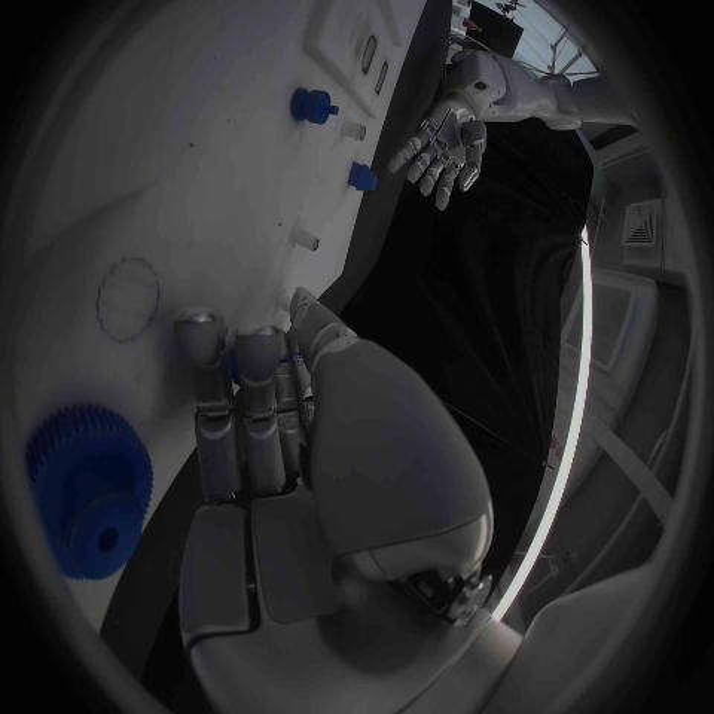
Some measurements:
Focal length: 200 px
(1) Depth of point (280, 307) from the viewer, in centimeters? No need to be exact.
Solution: It's roughly 14 cm from the lens.
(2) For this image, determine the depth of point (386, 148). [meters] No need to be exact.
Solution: It's about 0.21 m away.
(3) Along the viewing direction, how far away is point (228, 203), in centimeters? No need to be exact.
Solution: Around 6 cm.
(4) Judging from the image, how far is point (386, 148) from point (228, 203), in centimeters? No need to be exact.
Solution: I get 25 cm.
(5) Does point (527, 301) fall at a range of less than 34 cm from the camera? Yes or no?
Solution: no
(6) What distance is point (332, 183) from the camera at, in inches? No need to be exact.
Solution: Approximately 5 in.
